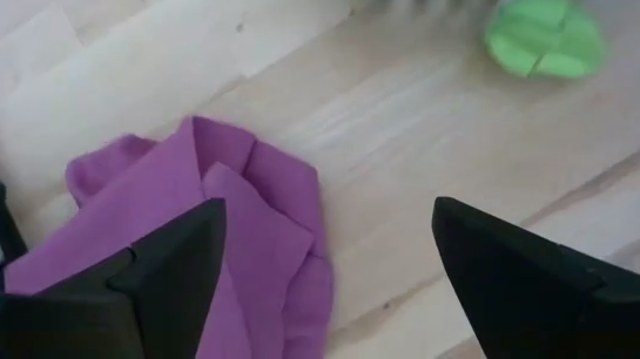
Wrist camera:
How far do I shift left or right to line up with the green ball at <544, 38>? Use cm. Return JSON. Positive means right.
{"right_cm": 13.8}
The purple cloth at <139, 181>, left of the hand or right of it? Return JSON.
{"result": "left"}
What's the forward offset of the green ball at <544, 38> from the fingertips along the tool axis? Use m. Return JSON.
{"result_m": 0.142}
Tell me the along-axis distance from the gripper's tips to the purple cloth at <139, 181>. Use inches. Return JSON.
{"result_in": 3.9}
